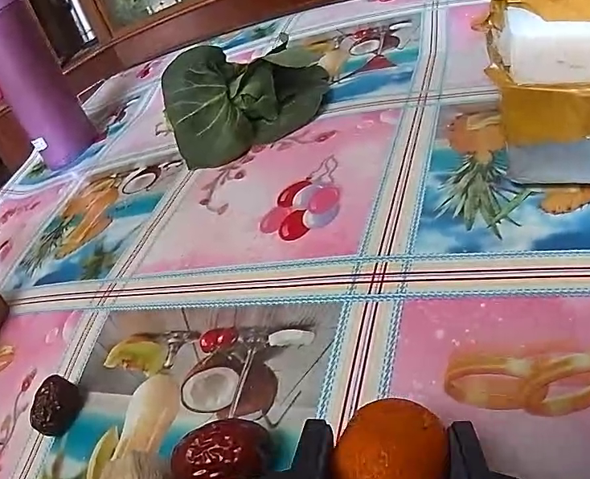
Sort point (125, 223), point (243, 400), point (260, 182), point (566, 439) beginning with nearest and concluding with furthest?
1. point (566, 439)
2. point (243, 400)
3. point (260, 182)
4. point (125, 223)

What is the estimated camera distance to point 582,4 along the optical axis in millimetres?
268

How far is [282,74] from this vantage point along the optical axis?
1.071 feet

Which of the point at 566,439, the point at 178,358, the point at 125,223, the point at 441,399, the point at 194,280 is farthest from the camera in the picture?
the point at 125,223

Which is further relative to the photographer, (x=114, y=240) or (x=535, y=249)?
(x=114, y=240)

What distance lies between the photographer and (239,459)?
12.9 centimetres

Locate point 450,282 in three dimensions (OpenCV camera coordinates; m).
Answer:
(0.055, 0.015, 0.169)

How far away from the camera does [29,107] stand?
42.5 cm

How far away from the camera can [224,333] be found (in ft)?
0.63

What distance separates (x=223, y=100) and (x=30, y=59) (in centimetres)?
24.9

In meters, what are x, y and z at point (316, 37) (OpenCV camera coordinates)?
(0.013, -0.179, 0.412)

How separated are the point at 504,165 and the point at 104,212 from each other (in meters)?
0.26

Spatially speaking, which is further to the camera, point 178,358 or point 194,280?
point 194,280

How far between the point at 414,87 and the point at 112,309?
21.9 centimetres

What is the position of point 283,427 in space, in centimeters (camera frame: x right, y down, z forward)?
(-0.5, 6.0, 15.0)

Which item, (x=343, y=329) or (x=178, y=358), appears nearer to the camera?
(x=343, y=329)

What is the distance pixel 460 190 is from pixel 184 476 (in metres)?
0.16

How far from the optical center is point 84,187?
15.13 inches

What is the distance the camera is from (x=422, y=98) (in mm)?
282

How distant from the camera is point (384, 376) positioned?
0.15m

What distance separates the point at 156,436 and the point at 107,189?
0.24m

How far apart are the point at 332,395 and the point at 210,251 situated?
110 millimetres

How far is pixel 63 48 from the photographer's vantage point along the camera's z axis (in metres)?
1.43
